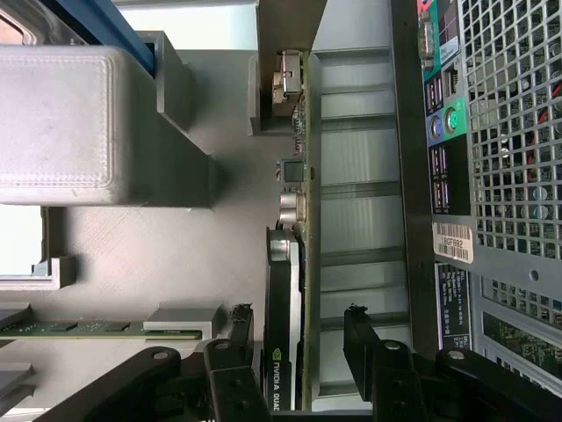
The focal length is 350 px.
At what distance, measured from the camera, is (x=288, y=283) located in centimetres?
12.6

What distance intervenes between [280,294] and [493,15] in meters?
0.13

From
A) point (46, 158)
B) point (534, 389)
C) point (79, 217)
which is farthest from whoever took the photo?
point (79, 217)

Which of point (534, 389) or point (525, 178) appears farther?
point (525, 178)

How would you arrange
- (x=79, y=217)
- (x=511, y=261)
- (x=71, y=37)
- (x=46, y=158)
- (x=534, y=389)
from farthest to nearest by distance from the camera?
(x=79, y=217) → (x=511, y=261) → (x=71, y=37) → (x=534, y=389) → (x=46, y=158)

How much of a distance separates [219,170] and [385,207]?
0.10m

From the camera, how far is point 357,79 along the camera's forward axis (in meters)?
0.20

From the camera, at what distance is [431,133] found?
0.18 meters

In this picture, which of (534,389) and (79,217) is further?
(79,217)

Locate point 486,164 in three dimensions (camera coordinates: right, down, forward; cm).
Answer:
(8.6, -2.1, 14.3)

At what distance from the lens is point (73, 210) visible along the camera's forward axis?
0.650 feet

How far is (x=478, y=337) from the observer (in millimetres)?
189

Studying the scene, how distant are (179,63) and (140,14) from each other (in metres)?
0.06

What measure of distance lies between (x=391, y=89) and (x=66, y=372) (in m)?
0.25

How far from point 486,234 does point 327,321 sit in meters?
0.10

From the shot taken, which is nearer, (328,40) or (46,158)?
(46,158)

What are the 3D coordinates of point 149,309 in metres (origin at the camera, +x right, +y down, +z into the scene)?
(-0.076, 0.055, 0.201)

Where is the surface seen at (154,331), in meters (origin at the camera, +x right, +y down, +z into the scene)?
(-0.065, 0.060, 0.180)

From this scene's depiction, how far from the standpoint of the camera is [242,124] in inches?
7.86

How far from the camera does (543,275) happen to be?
114 millimetres

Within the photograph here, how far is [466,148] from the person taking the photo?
154 millimetres

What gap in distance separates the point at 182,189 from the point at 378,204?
0.13 metres

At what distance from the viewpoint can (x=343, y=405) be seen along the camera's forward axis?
0.21 metres
